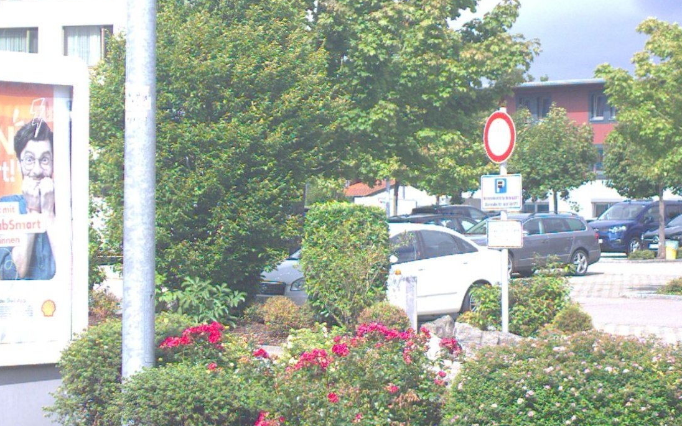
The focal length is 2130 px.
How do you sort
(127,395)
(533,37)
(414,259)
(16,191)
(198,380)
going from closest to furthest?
(198,380) → (127,395) → (16,191) → (414,259) → (533,37)

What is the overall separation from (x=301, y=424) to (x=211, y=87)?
1508 cm

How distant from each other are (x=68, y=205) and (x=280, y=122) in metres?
12.7

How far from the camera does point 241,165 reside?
86.1ft

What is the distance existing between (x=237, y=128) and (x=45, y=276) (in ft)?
42.2

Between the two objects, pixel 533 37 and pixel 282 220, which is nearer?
pixel 282 220

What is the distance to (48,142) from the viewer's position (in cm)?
1369

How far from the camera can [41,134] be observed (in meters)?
13.6

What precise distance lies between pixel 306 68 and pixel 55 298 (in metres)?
13.3

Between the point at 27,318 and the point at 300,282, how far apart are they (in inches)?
590

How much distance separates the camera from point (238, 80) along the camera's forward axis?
86.8 ft

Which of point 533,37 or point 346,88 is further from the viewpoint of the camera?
point 533,37

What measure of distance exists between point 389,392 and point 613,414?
138cm

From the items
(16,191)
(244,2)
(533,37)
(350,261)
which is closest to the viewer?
(16,191)

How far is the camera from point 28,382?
13566 mm

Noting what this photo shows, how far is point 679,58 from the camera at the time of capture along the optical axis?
133 ft

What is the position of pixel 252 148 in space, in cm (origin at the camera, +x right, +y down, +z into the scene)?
(-109, -79, 2633)

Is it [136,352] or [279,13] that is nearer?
[136,352]

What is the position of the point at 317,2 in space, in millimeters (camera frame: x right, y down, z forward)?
(-335, -2972, 30318)

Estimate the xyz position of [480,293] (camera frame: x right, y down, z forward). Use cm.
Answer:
(198, 113, 3024)

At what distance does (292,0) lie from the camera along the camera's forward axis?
2709cm

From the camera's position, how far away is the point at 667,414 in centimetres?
1026

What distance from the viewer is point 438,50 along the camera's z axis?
3106 centimetres
